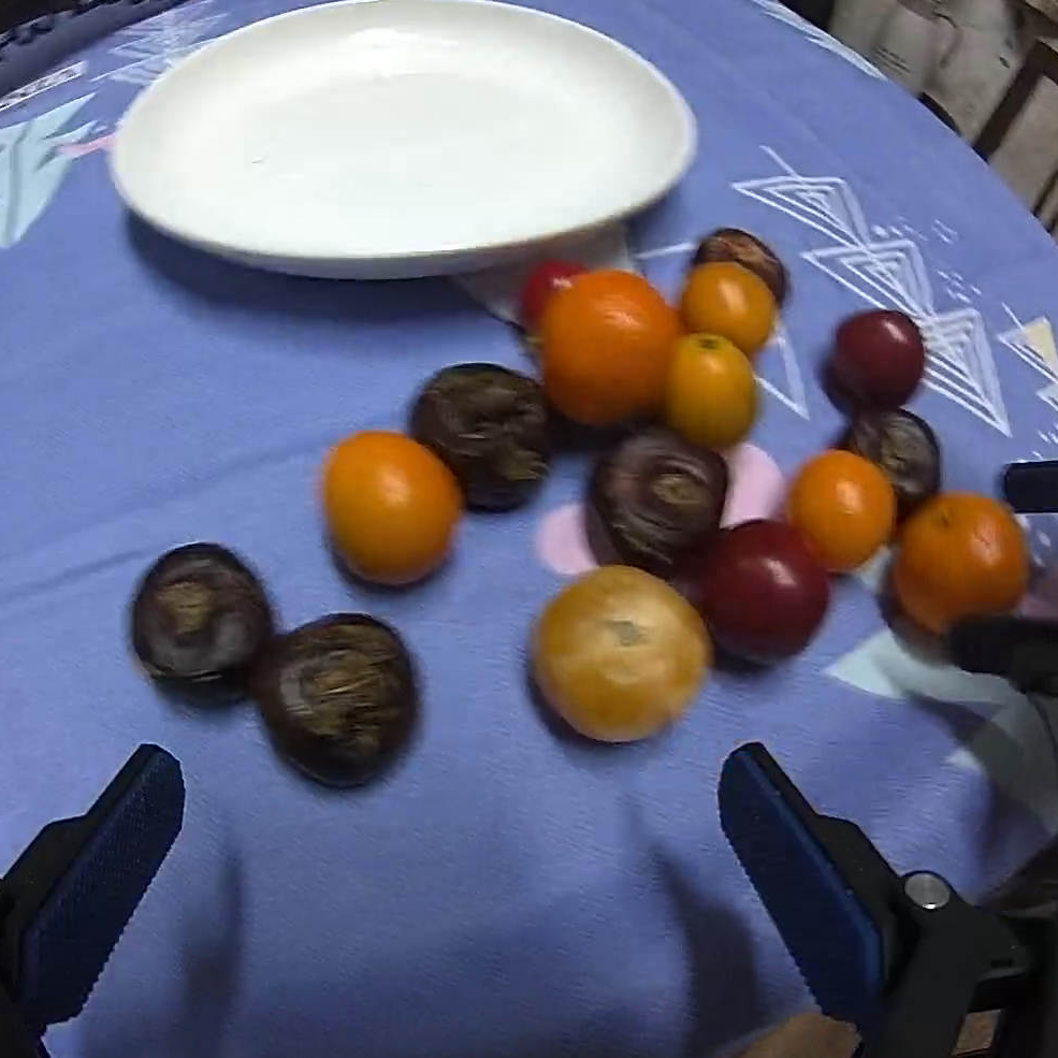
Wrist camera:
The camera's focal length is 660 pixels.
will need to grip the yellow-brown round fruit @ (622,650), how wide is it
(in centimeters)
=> 4.0 cm
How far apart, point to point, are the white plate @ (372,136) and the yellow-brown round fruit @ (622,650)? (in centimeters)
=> 25.3 cm
